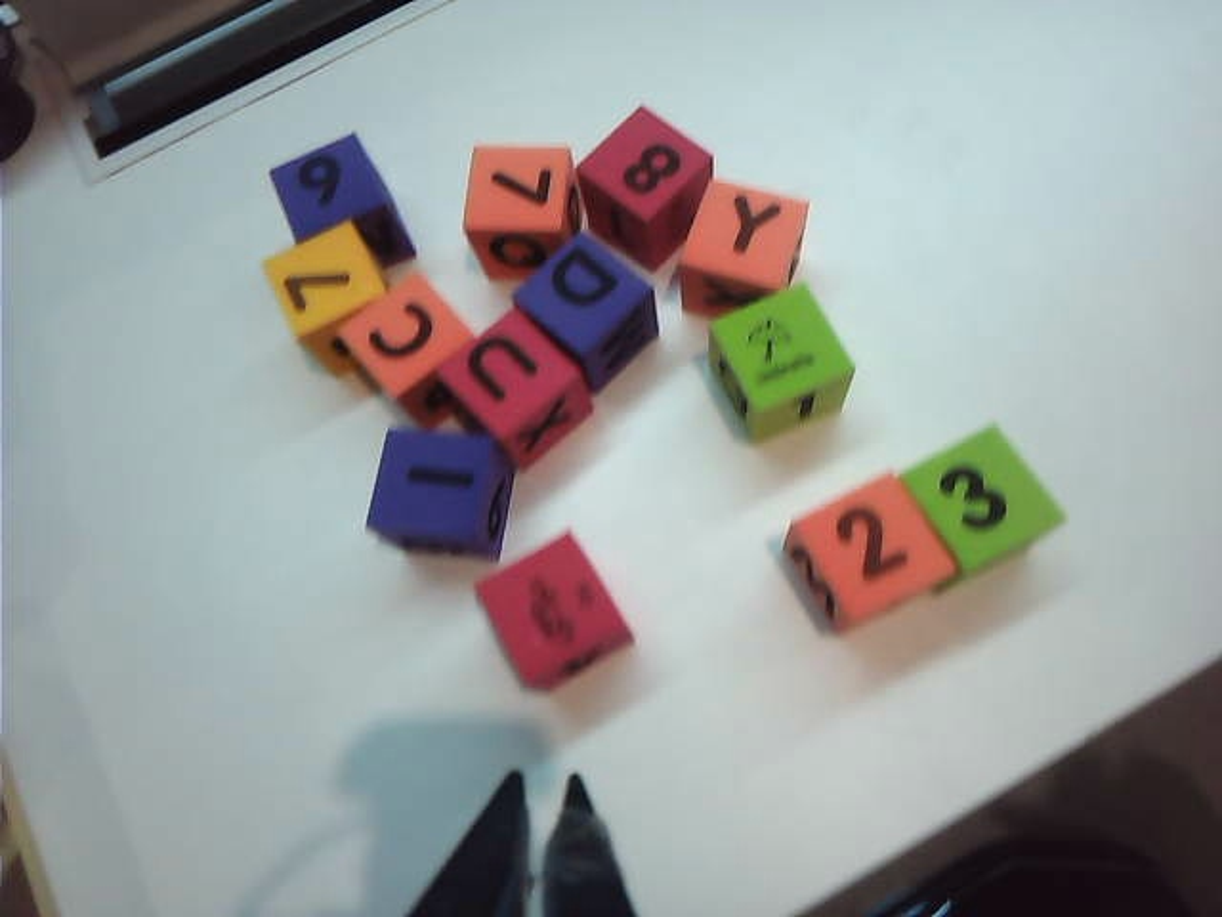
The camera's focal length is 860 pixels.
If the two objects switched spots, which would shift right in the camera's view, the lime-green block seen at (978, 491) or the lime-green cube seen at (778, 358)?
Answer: the lime-green cube
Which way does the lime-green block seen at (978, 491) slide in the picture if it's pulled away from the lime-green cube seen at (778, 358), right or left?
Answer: right
